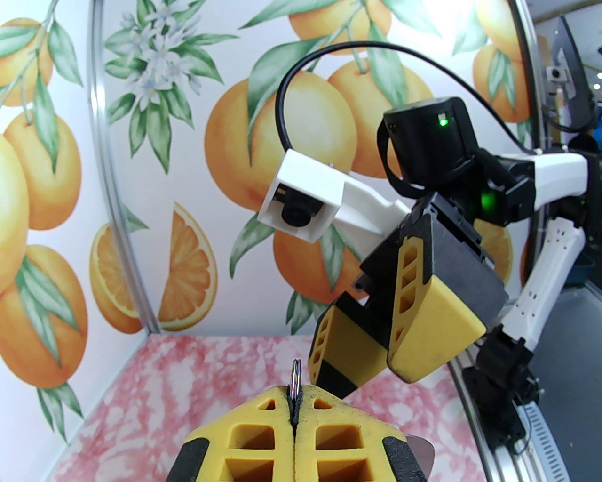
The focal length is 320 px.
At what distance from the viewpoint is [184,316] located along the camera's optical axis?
776 millimetres

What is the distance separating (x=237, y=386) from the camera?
559 millimetres

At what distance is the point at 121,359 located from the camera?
0.639m

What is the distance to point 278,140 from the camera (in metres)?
0.606

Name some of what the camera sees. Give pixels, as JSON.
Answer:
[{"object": "small ring", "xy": [295, 377]}]

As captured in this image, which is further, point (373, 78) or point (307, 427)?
point (373, 78)

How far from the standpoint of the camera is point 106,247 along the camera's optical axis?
65.7 cm

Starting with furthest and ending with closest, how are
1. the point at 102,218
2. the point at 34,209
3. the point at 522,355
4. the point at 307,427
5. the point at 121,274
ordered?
the point at 121,274
the point at 102,218
the point at 34,209
the point at 522,355
the point at 307,427

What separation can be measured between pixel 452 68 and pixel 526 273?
526 mm

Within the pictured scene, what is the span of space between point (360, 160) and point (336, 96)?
0.137 m

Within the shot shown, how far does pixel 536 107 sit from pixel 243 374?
2.821 feet

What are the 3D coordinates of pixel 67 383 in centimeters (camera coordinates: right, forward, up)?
(-45.2, 45.2, -28.2)

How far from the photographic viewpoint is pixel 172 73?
1.877 ft

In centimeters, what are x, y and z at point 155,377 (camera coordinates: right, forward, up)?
(-29.9, 59.2, -29.2)

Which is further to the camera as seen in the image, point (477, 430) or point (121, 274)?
point (121, 274)

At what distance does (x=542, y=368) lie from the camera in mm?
426

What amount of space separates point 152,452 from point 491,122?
2.976 feet

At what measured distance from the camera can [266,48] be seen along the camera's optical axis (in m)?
0.542
